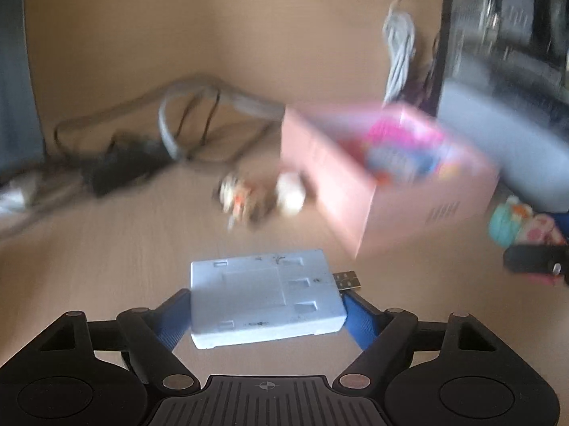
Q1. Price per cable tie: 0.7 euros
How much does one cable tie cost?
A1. One cable tie costs 0.7 euros.

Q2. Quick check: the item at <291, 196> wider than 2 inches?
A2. nope

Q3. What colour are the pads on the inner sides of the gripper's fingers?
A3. Blue

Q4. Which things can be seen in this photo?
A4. A gripper, a white device with a metal plug, a pink box, cables and a few small ornaments are in view.

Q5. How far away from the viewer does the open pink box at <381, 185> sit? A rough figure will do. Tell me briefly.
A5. Depth: 9 inches.

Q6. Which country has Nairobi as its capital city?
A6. Kenya

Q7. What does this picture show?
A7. A black gripper holds a small white device with a metal plug over a wooden desk, with an open container, cables and small items blurred behind it.

